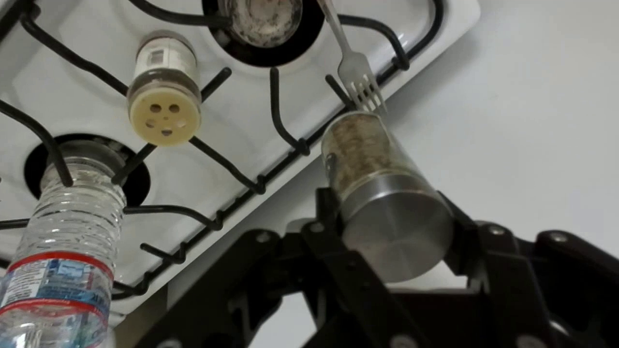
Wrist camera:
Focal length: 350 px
Reading the image from its right edge, does the shaker come later than the grate?
(a) no
(b) yes
Answer: b
Say someone nudges the shaker straight toward the middle of the picture. Would it slide right or left?
(a) right
(b) left
Answer: a
From the camera's view, which of the two is not the rightmost: the grate or the spice jar?
(a) the grate
(b) the spice jar
Answer: a
